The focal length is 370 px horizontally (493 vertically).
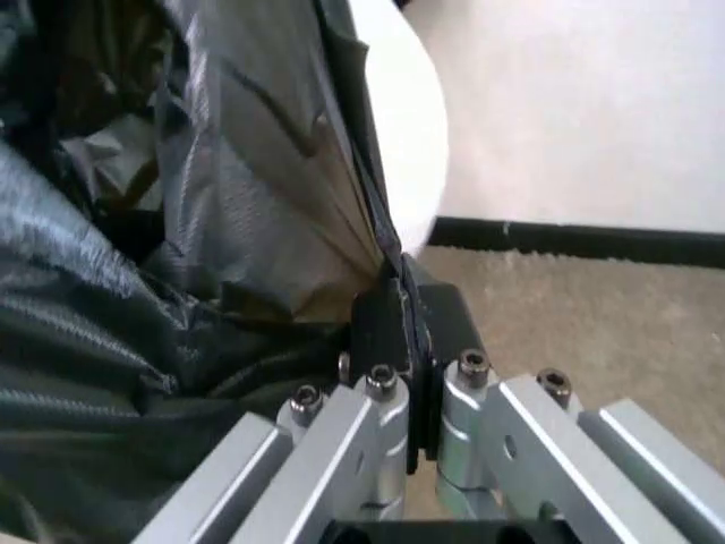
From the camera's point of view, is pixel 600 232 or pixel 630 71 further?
pixel 600 232

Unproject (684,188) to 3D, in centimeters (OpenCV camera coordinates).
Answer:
(43.5, -8.5, 48.0)

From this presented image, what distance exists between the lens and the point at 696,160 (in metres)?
0.45

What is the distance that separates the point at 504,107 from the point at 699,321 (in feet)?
1.20

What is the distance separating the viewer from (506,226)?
1.979 ft

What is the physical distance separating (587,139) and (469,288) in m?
0.24

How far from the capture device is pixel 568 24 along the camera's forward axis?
392mm

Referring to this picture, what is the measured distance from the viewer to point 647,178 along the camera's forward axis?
484 mm

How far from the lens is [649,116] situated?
0.43 m

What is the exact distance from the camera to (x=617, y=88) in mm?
422

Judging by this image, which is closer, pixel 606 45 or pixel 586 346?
pixel 606 45

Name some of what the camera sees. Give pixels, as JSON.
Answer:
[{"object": "garbage bag", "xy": [261, 203]}, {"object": "trash bin", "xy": [402, 126]}]

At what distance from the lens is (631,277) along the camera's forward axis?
565 millimetres

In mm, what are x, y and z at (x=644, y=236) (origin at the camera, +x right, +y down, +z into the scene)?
(431, -43, 544)

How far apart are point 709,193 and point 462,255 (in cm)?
33.3

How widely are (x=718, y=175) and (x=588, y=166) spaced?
147 millimetres

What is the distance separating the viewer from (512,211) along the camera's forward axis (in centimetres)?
58.5

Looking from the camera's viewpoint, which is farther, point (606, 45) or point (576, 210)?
point (576, 210)
